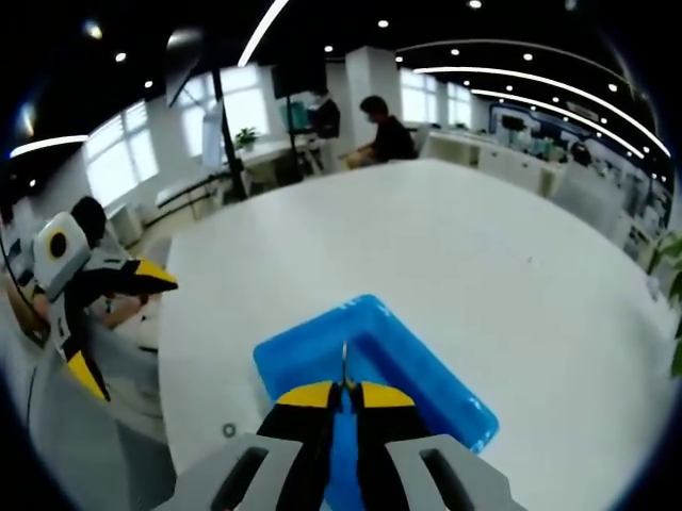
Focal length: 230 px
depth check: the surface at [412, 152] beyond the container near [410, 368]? Yes
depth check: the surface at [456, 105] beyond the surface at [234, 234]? Yes
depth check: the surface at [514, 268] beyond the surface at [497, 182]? No
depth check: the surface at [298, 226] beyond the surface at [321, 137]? No
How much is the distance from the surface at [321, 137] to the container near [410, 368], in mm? 2136
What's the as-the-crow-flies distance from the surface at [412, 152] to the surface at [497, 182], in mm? 1144
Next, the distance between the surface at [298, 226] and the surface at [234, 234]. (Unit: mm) 149
